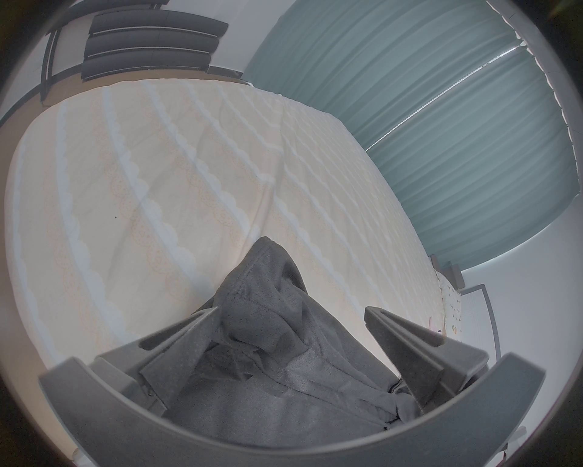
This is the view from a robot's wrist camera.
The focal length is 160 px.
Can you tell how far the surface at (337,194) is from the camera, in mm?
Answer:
The camera is 357 millimetres from the surface at (337,194).
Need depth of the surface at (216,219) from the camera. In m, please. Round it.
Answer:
Somewhere near 0.16 metres.
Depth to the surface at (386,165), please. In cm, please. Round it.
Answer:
About 121 centimetres.
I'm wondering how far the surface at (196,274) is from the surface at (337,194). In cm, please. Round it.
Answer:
That's roughly 33 centimetres.
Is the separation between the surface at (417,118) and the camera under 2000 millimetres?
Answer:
yes
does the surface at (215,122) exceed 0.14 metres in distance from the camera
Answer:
yes
